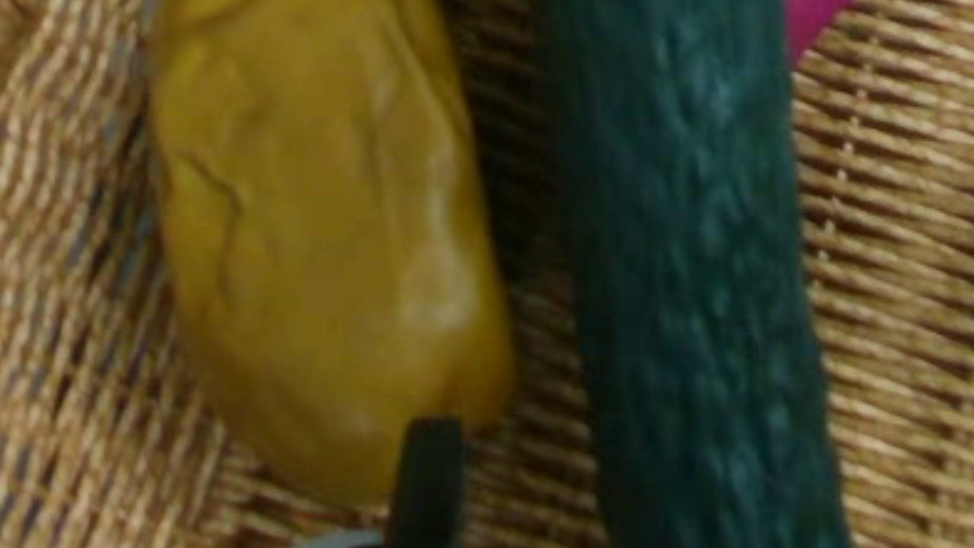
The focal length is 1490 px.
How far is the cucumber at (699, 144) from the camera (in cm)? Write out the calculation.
Actual span ≈ 3.2 cm
Edge pixels: (559, 162), (792, 133)
Span in the image = √((792 − 559)² + (162 − 133)²) = 235 px
Distance from the camera = focal length × actual span / span in the image = 1490 × 3.2 / 235 = 20.3 cm
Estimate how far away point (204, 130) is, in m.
0.224
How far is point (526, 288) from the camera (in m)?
0.264
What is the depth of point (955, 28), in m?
0.264
